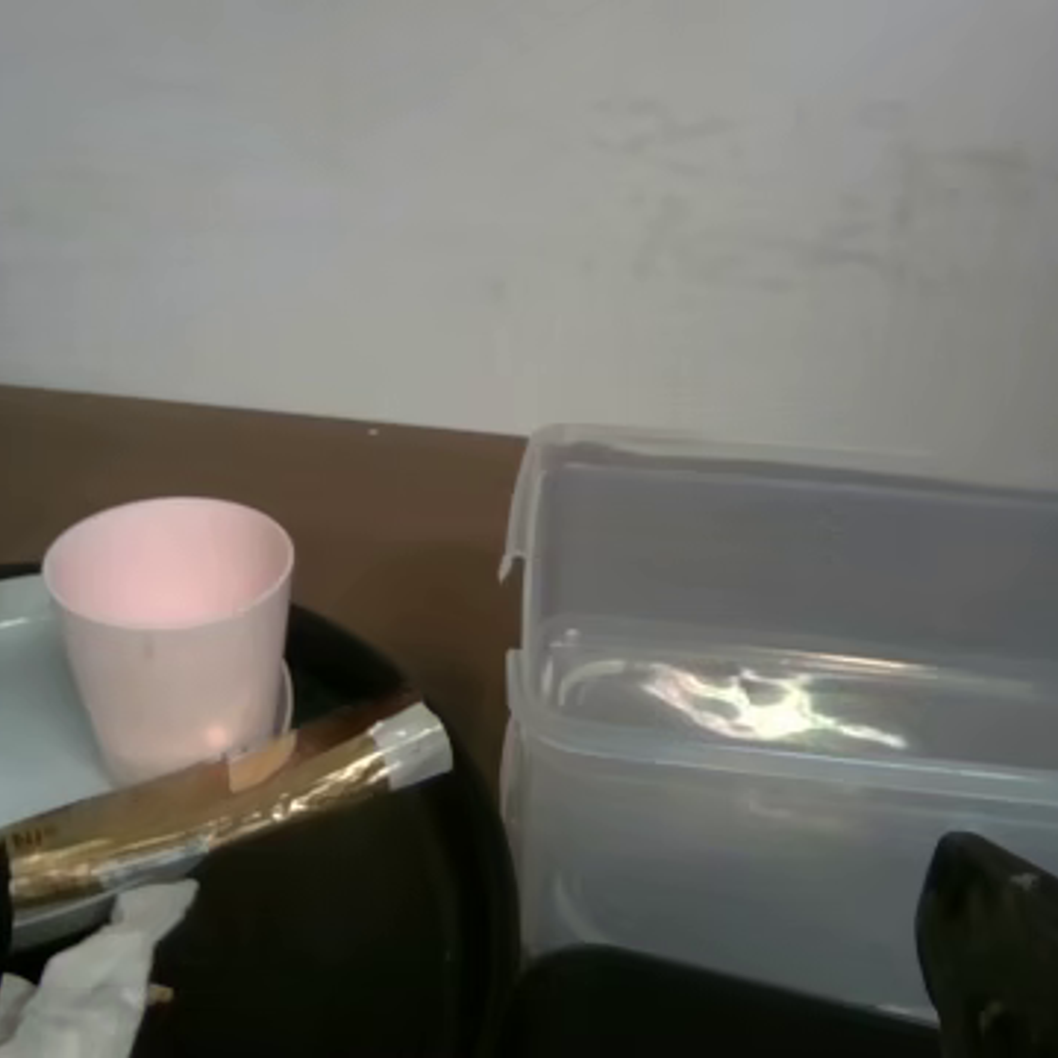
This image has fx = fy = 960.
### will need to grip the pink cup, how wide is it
The estimated width of the pink cup is 6.7 cm.

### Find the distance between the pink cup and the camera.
The depth of the pink cup is 33.3 cm.

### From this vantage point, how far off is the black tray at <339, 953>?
The distance from the camera to the black tray at <339, 953> is 27.7 cm.

